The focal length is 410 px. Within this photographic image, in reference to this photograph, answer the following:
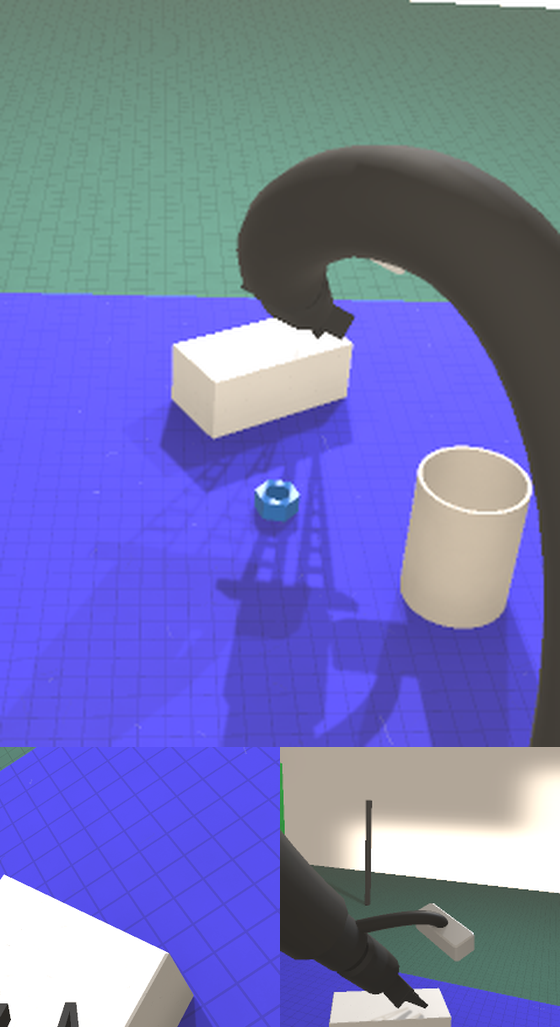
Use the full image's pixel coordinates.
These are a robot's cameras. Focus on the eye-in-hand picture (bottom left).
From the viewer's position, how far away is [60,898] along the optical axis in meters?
0.220

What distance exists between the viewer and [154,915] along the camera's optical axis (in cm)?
20.1

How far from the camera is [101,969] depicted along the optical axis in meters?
0.129

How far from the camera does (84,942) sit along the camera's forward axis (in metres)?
0.135

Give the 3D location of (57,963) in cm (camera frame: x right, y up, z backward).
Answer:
(-2.8, -2.6, -13.4)

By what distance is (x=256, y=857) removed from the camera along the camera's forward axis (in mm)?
202

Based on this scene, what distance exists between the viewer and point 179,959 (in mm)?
187

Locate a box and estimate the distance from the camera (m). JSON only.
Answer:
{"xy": [36, 981], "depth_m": 0.133}

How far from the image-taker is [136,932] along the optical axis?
0.199m

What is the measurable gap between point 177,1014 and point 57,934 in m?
0.063

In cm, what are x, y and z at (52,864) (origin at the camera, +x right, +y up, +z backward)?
(-5.0, 1.3, -23.2)

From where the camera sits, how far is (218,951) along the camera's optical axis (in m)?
0.184
